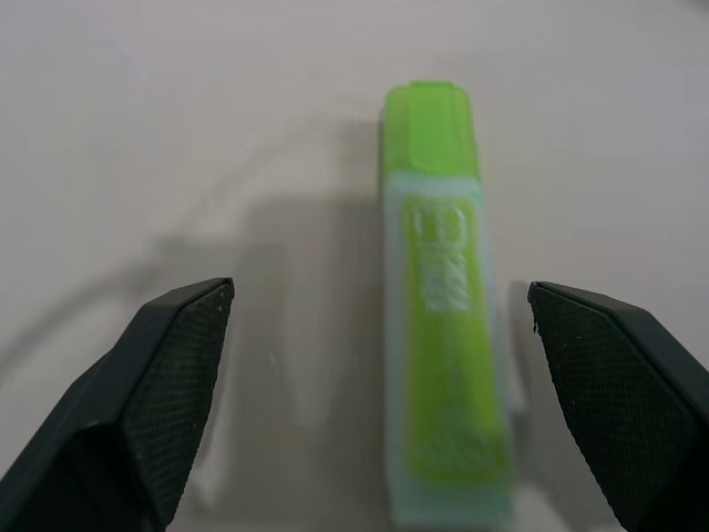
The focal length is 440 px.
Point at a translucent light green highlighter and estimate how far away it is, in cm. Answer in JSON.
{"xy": [449, 446], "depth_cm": 7.8}
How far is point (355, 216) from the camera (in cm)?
12.1
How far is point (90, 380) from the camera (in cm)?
6.1
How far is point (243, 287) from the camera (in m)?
0.112
